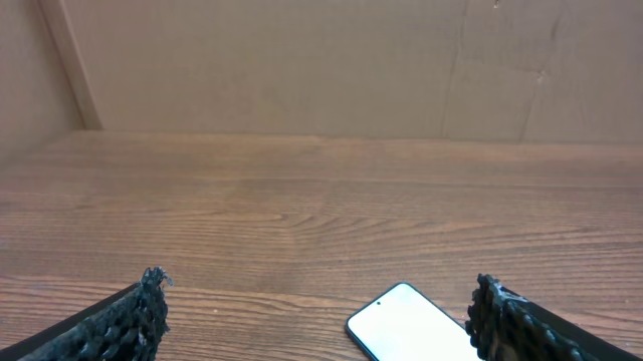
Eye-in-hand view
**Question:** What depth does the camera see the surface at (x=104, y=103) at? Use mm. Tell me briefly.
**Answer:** 633mm or so.

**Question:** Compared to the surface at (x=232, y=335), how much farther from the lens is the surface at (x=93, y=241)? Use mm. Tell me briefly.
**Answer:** About 102mm further away.

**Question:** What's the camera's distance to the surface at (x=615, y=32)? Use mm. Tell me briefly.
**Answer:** Maybe 504mm.

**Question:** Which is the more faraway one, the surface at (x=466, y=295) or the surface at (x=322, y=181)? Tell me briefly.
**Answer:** The surface at (x=322, y=181) is more distant.

